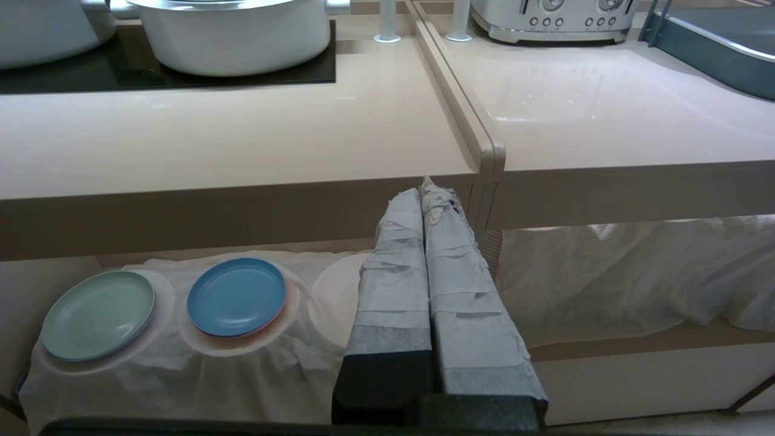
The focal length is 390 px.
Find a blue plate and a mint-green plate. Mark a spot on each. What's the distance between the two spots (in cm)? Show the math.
Blue plate: at (238, 291), depth ≈ 82.7 cm
Mint-green plate: at (98, 317), depth ≈ 77.9 cm
Offset in the image plane ≈ 27.1 cm
Depth offset = 82.7 − 77.9 = 4.8 cm
Total distance = √(offset in the image plane² + depth offset²) = √(27.1² + 4.8²) = 27.5 cm
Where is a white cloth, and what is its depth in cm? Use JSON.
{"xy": [606, 280], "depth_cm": 78.6}
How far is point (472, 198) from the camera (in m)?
0.47
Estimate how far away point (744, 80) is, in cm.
61.9
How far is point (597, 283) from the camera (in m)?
0.79
